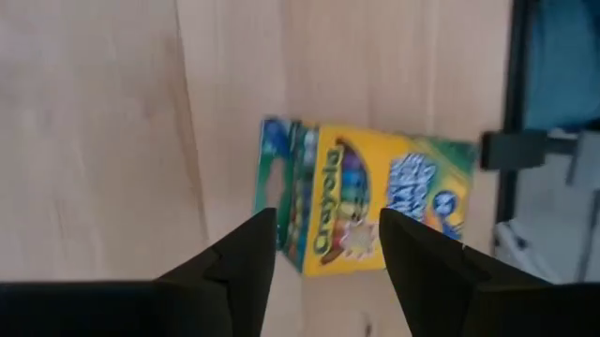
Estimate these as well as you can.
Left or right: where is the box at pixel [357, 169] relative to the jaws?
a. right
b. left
a
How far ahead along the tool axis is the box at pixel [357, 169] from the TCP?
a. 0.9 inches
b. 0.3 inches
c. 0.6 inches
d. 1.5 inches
d
